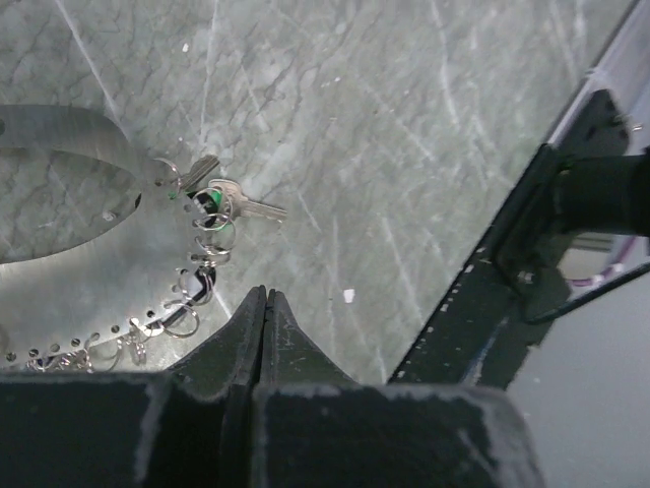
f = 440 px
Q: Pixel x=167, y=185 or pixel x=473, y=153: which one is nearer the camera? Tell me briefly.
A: Pixel x=167, y=185, I think.
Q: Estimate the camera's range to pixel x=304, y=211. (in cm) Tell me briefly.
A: 27.7 centimetres from the camera.
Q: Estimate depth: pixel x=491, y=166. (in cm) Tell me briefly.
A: Approximately 36.1 centimetres.
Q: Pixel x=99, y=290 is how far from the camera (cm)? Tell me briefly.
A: About 21.4 centimetres.
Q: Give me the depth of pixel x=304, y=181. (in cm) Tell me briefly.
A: Close to 27.5 centimetres.
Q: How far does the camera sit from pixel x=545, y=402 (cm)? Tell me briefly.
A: 43.0 centimetres.
